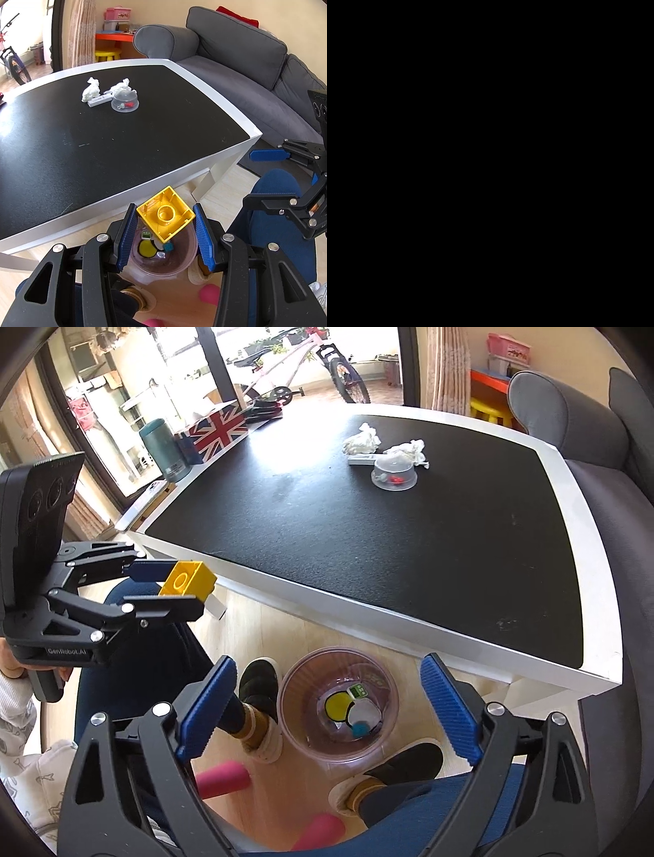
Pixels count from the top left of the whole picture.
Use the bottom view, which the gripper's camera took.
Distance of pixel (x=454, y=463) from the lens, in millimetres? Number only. 306
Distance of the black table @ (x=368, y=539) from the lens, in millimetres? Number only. 250
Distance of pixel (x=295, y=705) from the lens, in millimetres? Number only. 461
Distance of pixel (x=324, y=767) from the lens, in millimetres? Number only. 500
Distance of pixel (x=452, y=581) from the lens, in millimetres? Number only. 207
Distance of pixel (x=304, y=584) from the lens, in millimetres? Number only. 236
